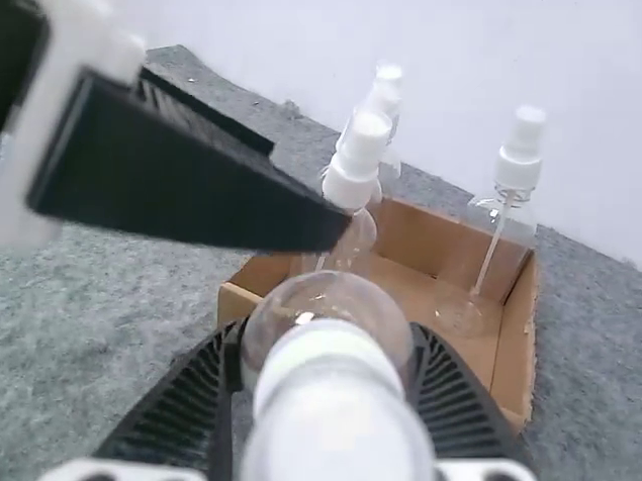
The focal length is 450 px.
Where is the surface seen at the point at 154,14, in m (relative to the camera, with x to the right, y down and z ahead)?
(-0.258, -0.350, 0.715)

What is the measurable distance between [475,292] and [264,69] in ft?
1.476

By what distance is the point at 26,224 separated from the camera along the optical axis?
0.246 feet

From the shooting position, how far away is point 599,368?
30.4 cm

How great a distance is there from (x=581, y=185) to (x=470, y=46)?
170 mm

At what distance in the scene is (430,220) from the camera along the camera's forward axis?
33.4cm

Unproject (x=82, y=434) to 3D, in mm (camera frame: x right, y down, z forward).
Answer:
(-111, 90, 216)

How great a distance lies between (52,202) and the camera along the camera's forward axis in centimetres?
7.3

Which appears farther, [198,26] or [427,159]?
[198,26]

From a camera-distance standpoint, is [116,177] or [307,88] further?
[307,88]

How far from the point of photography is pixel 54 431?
0.703 ft

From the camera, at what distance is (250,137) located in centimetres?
14.0

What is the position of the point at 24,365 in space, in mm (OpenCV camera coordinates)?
(-154, 65, 241)

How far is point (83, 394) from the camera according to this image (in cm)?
23.2

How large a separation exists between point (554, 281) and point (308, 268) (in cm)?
25.0

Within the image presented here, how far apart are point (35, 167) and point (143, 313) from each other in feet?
0.744

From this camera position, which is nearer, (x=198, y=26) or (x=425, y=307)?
(x=425, y=307)

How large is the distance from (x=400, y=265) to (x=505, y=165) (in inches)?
5.46

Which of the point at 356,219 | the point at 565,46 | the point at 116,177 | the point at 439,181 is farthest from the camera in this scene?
the point at 439,181

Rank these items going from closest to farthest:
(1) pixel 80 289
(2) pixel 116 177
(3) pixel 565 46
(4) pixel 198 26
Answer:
(2) pixel 116 177 < (1) pixel 80 289 < (3) pixel 565 46 < (4) pixel 198 26

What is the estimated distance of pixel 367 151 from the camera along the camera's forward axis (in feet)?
0.625

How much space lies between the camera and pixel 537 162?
9.30 inches
